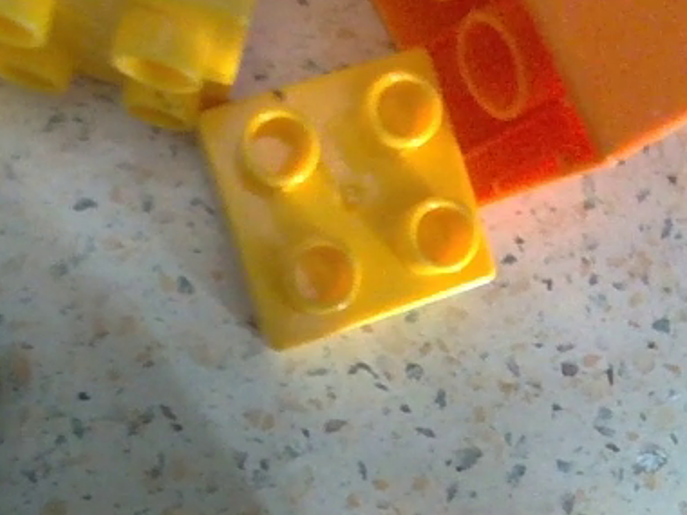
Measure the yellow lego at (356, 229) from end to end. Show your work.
True size ~ 3.0 cm
Endpoints: (310, 82), (384, 316)
Size in pixels = sqrt((384 - 310)**2 + (316 - 82)**2) = 245 px
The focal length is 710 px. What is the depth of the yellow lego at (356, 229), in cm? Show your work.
Depth = focal length * true size / size in pixels = 710 * 3.0 / 245 = 8.7 cm
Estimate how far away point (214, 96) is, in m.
0.087
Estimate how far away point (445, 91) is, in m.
0.093
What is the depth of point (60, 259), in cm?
9.4
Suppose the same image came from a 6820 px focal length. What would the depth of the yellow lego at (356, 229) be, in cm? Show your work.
Depth = focal length * true size / size in pixels = 6820 * 3.0 / 245 = 83.5 cm
